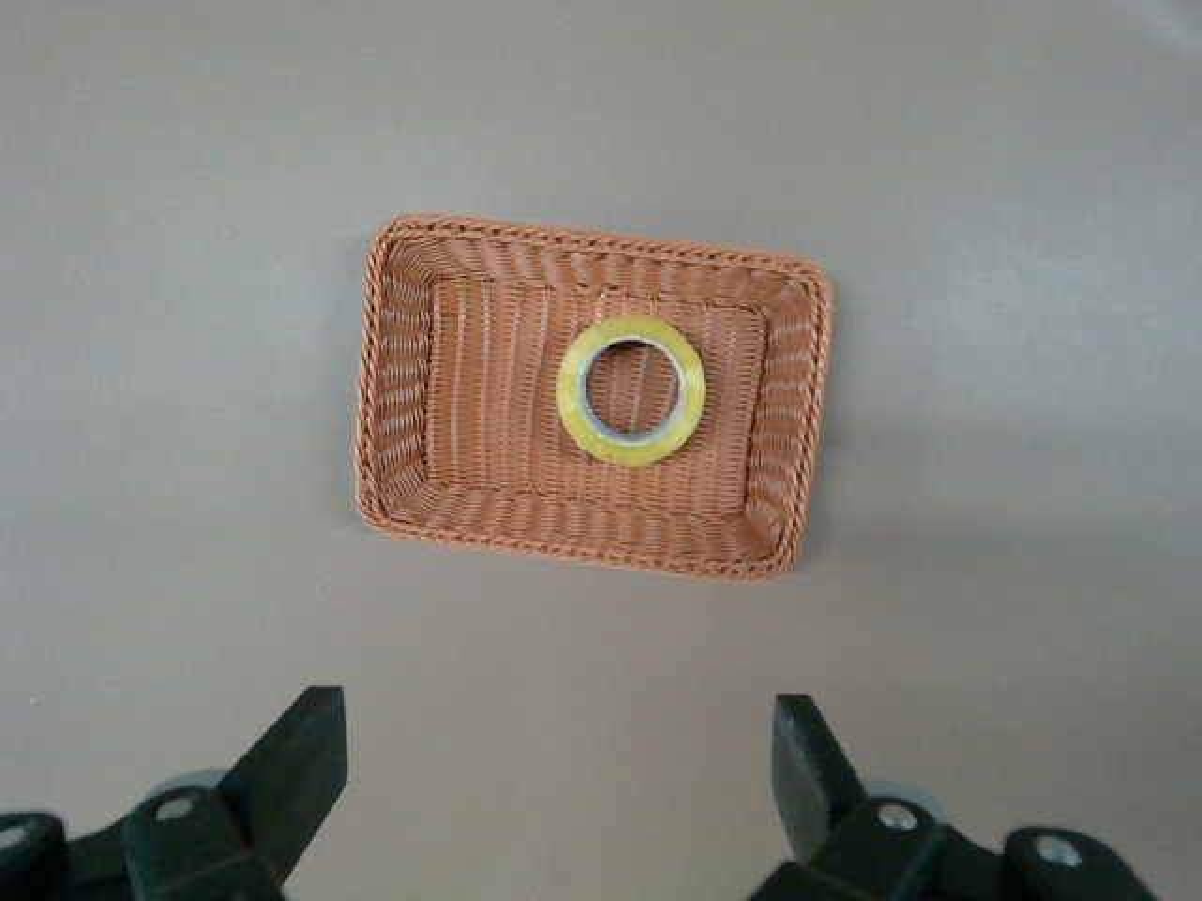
Of the two objects, the brown wicker basket located at (477, 305) and the tape, the one that is longer in reality is the brown wicker basket.
the on-screen vertical direction for getting the brown wicker basket located at (477, 305) to the tape is down
